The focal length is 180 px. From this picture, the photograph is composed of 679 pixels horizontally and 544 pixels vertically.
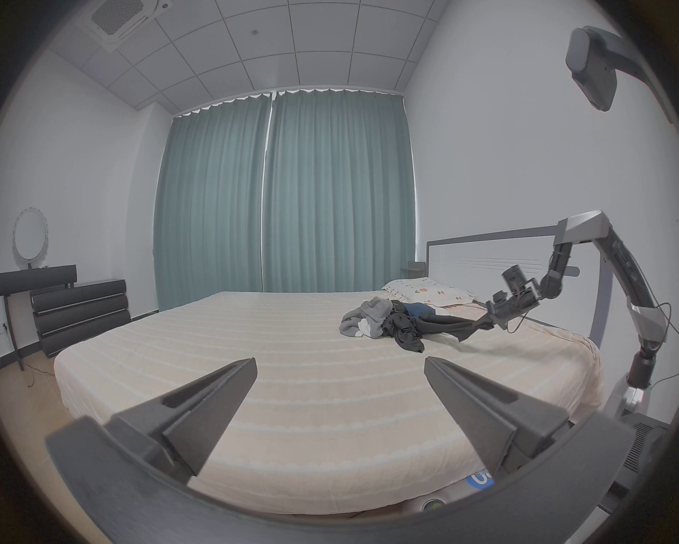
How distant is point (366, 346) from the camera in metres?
0.609

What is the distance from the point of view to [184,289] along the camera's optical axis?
1.851 meters

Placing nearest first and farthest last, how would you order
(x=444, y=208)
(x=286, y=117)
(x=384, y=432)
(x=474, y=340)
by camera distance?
(x=384, y=432)
(x=474, y=340)
(x=444, y=208)
(x=286, y=117)

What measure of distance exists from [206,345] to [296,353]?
0.344 metres

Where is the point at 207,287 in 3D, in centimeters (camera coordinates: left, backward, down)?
(154.3, -186.8, 18.4)

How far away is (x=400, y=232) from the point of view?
6.430ft

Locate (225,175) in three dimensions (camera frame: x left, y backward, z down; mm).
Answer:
(1317, -1773, -1112)

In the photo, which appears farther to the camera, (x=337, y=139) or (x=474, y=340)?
(x=337, y=139)

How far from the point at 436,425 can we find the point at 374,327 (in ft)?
1.418

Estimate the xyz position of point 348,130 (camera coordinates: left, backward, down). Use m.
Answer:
(-0.121, -1.811, -1.631)

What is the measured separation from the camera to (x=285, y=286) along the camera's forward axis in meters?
1.918

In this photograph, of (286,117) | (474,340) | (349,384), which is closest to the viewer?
(349,384)

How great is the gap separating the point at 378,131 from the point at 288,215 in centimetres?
147.2

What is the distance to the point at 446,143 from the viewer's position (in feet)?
3.939

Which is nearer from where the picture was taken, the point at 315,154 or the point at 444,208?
the point at 444,208

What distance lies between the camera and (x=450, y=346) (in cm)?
55.8

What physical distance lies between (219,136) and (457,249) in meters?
2.859

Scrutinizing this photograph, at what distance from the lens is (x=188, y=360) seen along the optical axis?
44.1 centimetres

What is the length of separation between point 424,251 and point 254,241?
70.51 inches

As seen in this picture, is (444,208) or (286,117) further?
(286,117)

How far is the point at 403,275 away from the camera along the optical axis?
201.2 cm

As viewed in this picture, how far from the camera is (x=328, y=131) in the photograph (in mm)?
1800

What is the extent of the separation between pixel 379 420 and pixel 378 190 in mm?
2027
